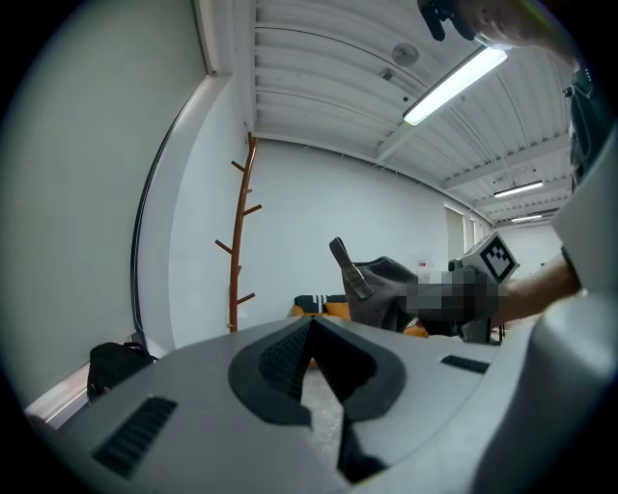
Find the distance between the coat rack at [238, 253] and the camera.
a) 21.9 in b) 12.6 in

a

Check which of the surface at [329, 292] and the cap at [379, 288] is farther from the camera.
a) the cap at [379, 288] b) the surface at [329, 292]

b

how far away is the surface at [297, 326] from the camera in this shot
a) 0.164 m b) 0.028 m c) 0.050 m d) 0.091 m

d

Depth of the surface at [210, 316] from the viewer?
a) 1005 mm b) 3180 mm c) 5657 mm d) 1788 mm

a

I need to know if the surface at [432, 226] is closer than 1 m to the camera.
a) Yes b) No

b

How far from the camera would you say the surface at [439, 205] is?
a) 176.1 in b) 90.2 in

b

